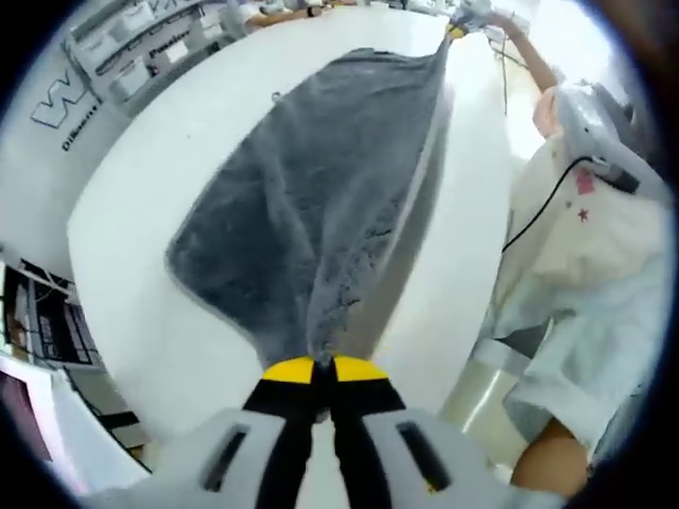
Along the depth axis, the white tabletop seen at column 159, row 191 lies beyond the grey towel seen at column 308, row 207 by 7.6 cm.
Along the depth axis, the spot at pixel column 167, row 315 lies beyond the spot at pixel column 408, row 358 by 3.7 cm.
Along the depth axis, the spot at pixel column 450, row 153 lies beyond the spot at pixel column 209, row 385 by 7.5 cm.
Along the depth axis, the spot at pixel column 211, row 235 lies beyond the spot at pixel column 360, row 333 by 3.8 cm.
The depth of the spot at pixel column 481, row 122 is 30.2 cm.
The Euclidean distance from the spot at pixel column 408, row 358 to the spot at pixel column 360, row 333 measures 5.8 cm.
The real-world distance between the spot at pixel column 450, row 153 and the grey towel seen at column 308, row 207 is approximately 23.1 cm.
